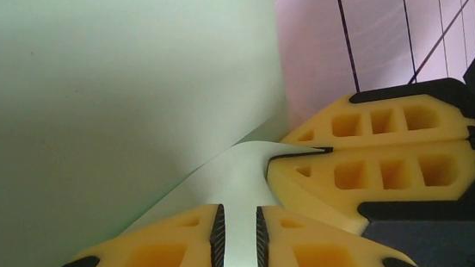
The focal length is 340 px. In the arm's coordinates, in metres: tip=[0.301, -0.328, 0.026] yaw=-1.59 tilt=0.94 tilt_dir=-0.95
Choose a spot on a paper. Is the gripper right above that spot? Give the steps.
Paper: pixel (232, 181)
Going straight down, the gripper lands at: (198, 208)
Offset right in the image ~ 0.016 m
Offset up in the image ~ 0.006 m
Image right, in the arm's axes = (cos(yaw), sin(yaw)) = (cos(-1.59), sin(-1.59)) = (-0.019, -1.000)
Image up, in the arm's axes = (-sin(yaw), cos(yaw)) = (1.000, -0.019)
Move = offset right * image right + offset up * image up = 0.016 * (-0.019, -1.000) + 0.006 * (1.000, -0.019) = (0.006, -0.016) m
New position = tip + move = (0.301, -0.328) + (0.006, -0.016) = (0.307, -0.344) m
Distance to move = sqrt(0.006**2 + (-0.016)**2) = 0.017 m
Lined up (within 0.02 m)? 0.017 < 0.02, so yes
